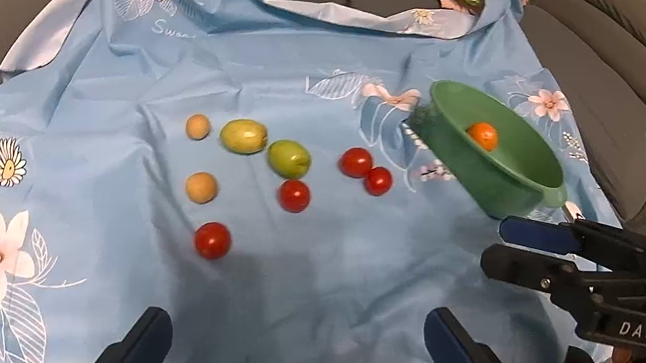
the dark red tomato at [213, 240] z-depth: 8.5 in
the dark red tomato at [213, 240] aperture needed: 1.1 in
